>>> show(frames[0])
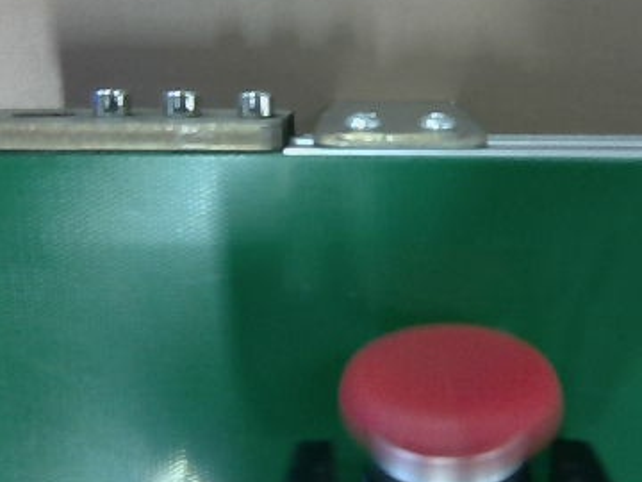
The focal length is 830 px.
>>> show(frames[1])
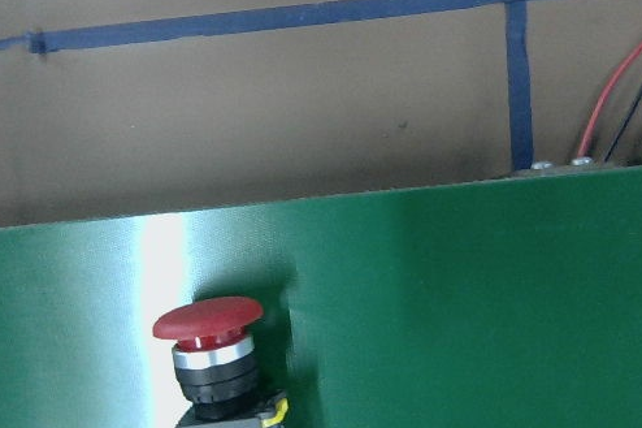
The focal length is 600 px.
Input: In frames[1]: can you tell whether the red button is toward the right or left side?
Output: left
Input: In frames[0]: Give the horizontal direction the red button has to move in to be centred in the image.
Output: left
